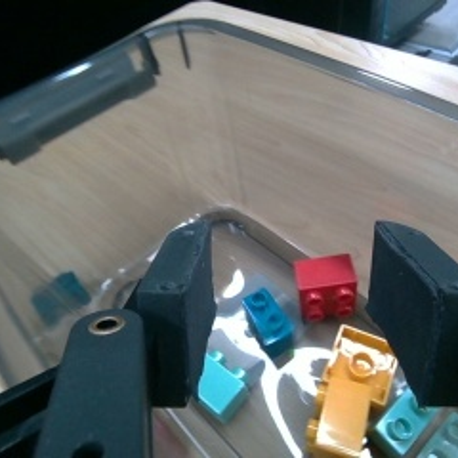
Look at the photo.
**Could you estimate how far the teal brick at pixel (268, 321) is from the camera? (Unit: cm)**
21.9 cm

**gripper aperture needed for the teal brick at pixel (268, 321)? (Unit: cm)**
2.1 cm

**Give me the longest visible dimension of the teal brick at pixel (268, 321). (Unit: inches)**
1.4 in

